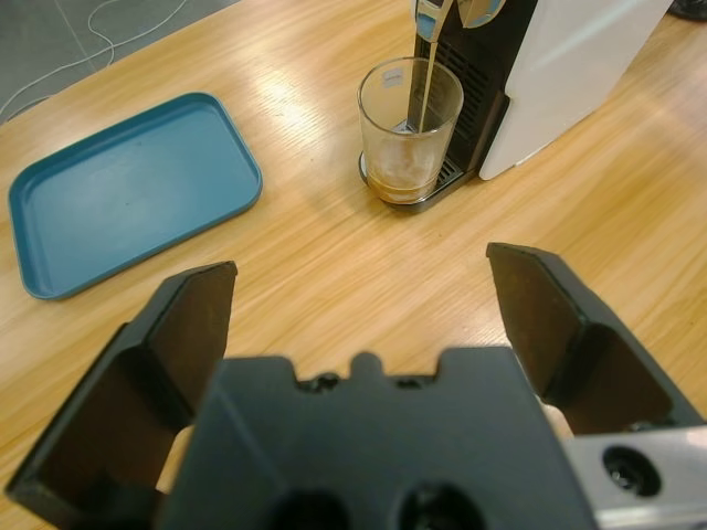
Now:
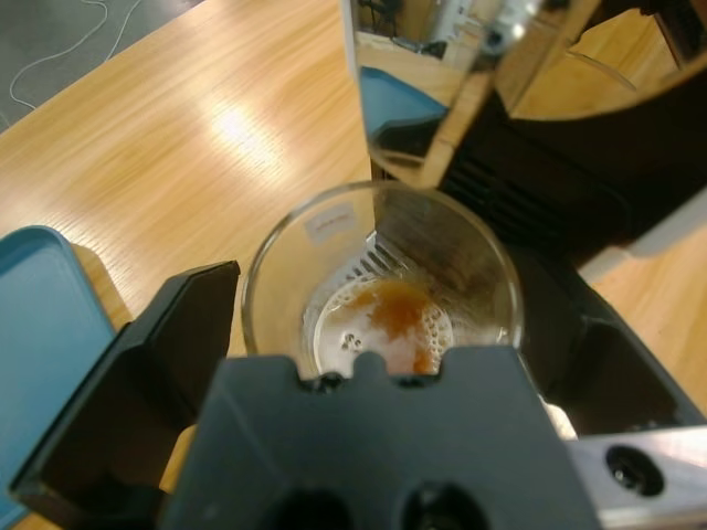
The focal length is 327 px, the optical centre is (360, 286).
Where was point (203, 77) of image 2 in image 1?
[308, 21]
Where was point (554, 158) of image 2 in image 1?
[477, 46]
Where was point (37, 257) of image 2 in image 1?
[199, 112]
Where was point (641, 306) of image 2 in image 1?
[554, 185]
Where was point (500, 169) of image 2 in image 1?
[463, 54]
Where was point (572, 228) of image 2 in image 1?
[487, 81]
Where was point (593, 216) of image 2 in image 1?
[491, 73]
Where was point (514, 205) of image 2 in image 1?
[468, 74]
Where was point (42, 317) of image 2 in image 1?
[204, 144]
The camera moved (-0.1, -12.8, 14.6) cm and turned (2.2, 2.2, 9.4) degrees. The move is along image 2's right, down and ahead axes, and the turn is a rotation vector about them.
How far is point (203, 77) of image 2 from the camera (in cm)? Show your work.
In image 1: (308, 21)
Lens distortion: small
With the camera's turn undone = (308, 21) rotated by (-2.2, -2.2, -9.4) degrees = (256, 52)
Parallax in x = 256 - 203 = 53 px
Pixels from centre = 256 - 360 = -104 px
Depth = (focal length * move right - pixels from centre * move ahead) / parallax = (327 * (-0.1) - (-104) * 14.6) / 53 = (-32.7 - (-1518.4)) / 53 = 1485.7 / 53 = 28.0 cm
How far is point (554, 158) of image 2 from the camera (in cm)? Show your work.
In image 1: (477, 46)
Lens distortion: small
With the camera's turn undone = (477, 46) rotated by (-2.2, -2.2, -9.4) degrees = (422, 53)
Parallax in x = 422 - 554 = -132 px
Pixels from centre = 422 - 360 = 62 px
Depth = (focal length * move right - pixels from centre * move ahead) / parallax = (327 * (-0.1) - 62 * 14.6) / (-132) = (-32.7 - 905.2) / (-132) = -937.9 / (-132) = 7.1 cm
